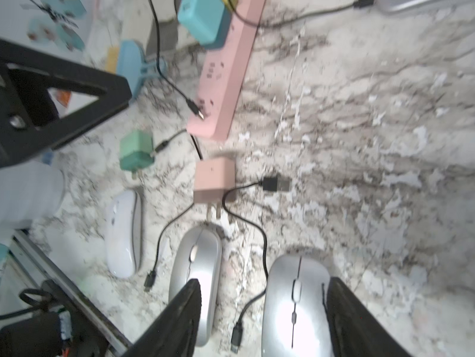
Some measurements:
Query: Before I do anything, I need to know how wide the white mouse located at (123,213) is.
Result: About 5.1 cm.
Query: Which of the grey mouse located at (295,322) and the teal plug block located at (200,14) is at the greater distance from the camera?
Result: The teal plug block.
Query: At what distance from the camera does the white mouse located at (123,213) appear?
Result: About 26.7 cm.
